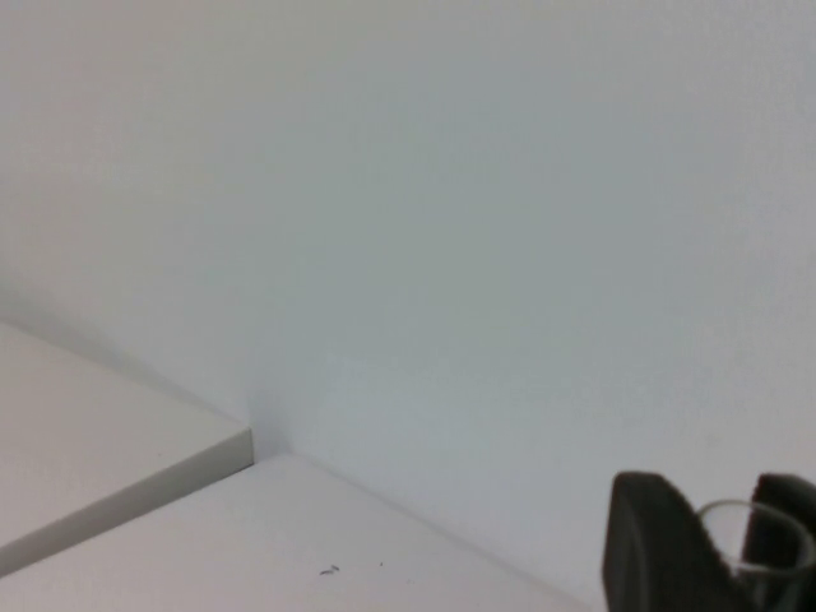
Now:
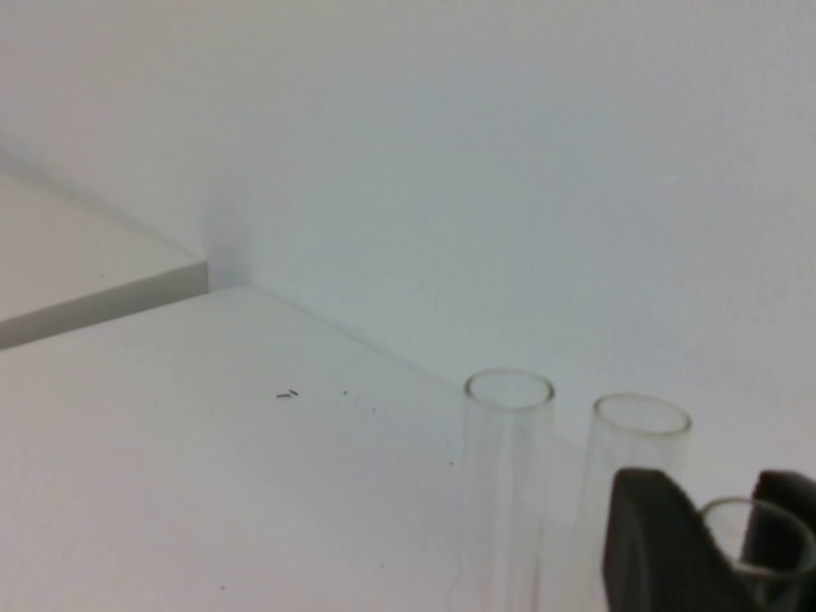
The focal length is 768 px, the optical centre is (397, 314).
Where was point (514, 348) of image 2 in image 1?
[531, 525]
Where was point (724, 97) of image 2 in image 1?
[680, 325]
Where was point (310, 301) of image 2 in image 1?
[346, 475]
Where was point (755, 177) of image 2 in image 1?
[715, 391]
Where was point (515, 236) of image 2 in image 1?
[521, 428]
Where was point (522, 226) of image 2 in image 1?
[525, 419]
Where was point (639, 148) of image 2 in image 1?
[616, 361]
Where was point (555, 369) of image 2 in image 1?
[569, 545]
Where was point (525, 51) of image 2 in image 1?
[512, 280]
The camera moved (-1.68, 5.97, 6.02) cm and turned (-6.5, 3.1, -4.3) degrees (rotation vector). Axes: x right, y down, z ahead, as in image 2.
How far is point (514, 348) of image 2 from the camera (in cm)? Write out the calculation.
In image 1: (531, 525)
Lens distortion: small
Corrected for the turn = (531, 525) rotated by (6.5, -3.1, 4.3) degrees = (473, 440)
Shift in y = 440 - 348 = 92 px
Pixels from centre = 440 - 314 = 126 px
Depth = (focal length * move down - pixels from centre * move ahead) / shift = (768 * 5.97 - 126 * 6.02) / 92 = (4584.96 - 758.52) / 92 = 3826.44 / 92 = 41.6 cm
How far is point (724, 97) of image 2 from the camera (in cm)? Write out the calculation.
In image 1: (680, 325)
Lens distortion: small
Corrected for the turn = (680, 325) rotated by (6.5, -3.1, 4.3) degrees = (636, 258)
Shift in y = 258 - 97 = 161 px
Pixels from centre = 258 - 314 = -56 px
Depth = (focal length * move down - pixels from centre * move ahead) / shift = (768 * 5.97 - (-56) * 6.02) / 161 = (4584.96 - (-337.12)) / 161 = 4922.08 / 161 = 30.6 cm
